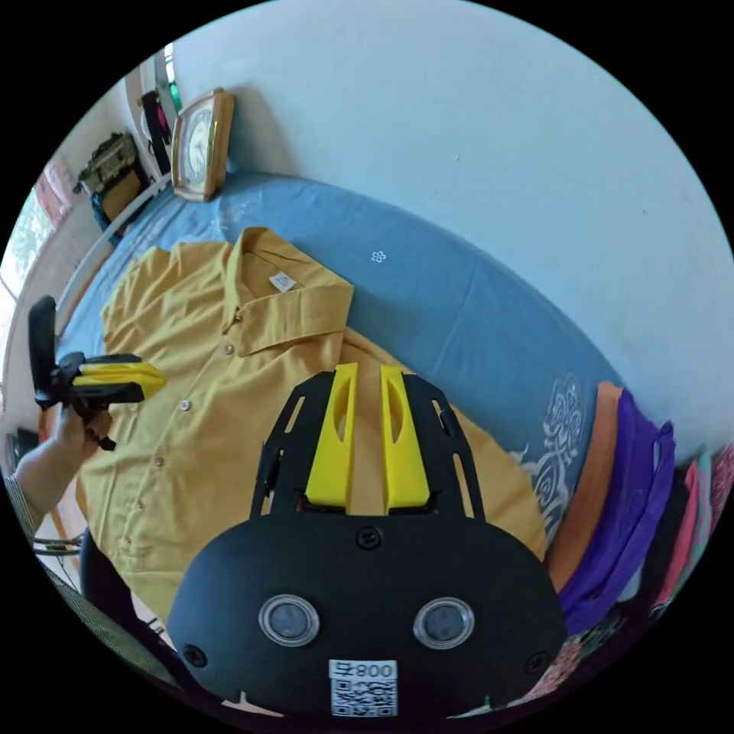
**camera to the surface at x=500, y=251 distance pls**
I'd say 13.0 inches.

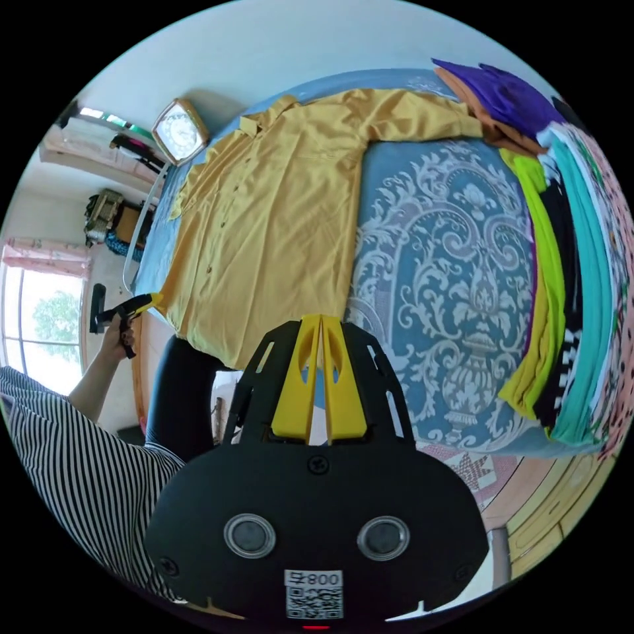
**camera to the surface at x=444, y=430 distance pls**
I'd say 6.8 inches.

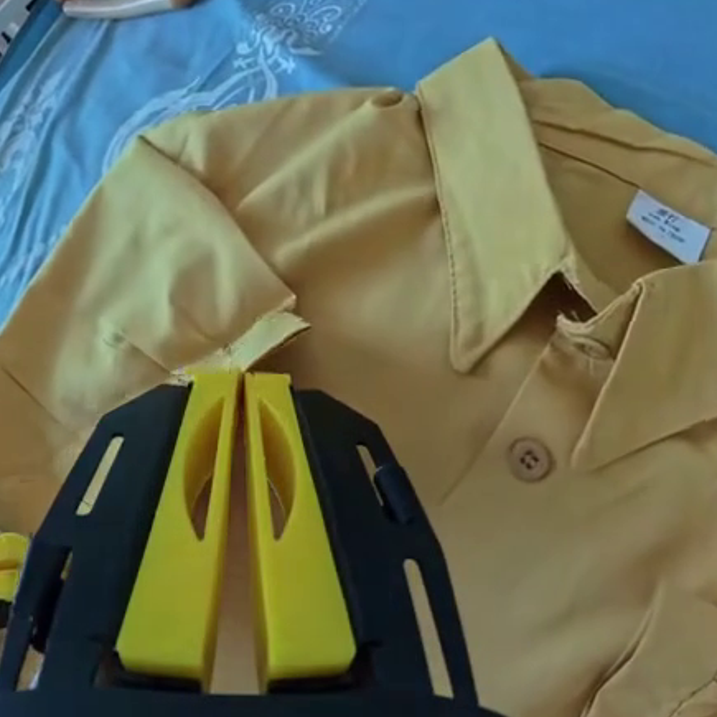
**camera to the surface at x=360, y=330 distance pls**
I'd say 9.0 inches.

